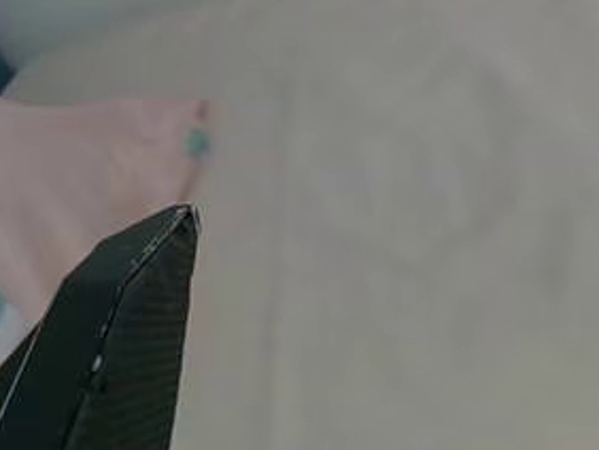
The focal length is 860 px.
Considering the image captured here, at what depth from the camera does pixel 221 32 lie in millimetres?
912

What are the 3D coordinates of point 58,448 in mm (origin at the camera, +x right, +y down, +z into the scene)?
(-19, 18, 74)

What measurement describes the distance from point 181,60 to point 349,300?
0.42m

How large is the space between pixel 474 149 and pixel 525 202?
75 millimetres

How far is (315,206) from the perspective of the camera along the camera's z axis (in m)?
0.66

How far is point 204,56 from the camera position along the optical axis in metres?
0.89

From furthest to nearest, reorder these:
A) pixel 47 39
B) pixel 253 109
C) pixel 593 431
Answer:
1. pixel 47 39
2. pixel 253 109
3. pixel 593 431

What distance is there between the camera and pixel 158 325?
96 millimetres

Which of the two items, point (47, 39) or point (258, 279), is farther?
point (47, 39)

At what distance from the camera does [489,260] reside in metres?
0.55

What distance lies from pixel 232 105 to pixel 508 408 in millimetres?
431

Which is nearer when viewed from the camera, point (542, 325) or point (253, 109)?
point (542, 325)

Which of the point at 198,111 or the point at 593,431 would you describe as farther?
the point at 198,111

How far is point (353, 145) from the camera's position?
69.7 centimetres

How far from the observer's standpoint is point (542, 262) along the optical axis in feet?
1.76

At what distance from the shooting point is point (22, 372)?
0.266 feet

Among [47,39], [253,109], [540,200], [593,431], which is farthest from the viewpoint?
[47,39]

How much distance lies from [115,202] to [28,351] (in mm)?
580

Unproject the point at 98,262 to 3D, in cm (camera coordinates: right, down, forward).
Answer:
(-2.2, 0.4, 9.9)

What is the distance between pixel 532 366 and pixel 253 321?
19.8 cm

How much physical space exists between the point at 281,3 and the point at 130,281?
841 millimetres

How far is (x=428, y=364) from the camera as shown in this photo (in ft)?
1.70

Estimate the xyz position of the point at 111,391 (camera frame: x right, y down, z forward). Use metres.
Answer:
(-0.017, 0.015, 0.083)
